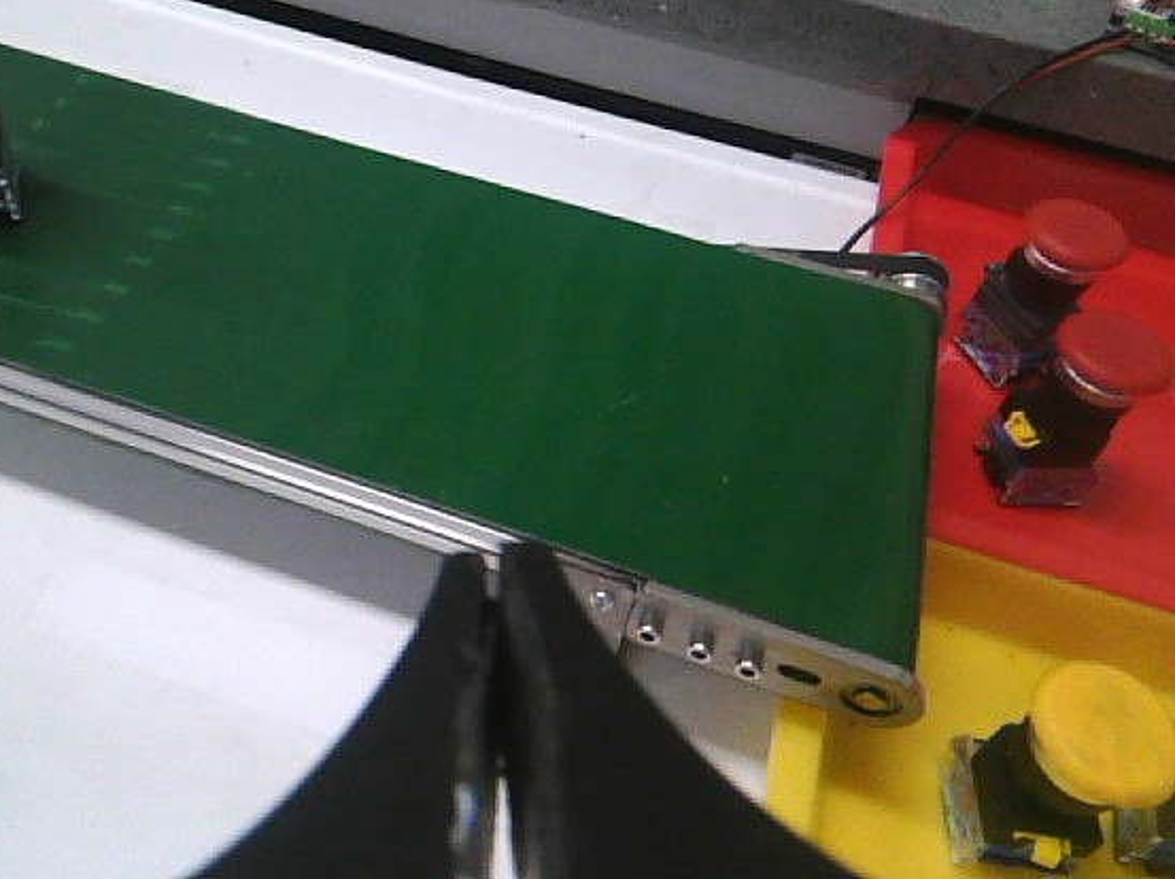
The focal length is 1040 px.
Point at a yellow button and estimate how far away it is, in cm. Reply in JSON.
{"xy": [1101, 735], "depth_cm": 26.6}
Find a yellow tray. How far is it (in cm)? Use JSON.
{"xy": [857, 788], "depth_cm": 32.9}
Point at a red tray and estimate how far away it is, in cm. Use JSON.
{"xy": [1112, 544], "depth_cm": 39.7}
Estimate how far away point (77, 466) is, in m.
0.390
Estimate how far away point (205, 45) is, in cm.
57.9
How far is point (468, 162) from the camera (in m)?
0.529
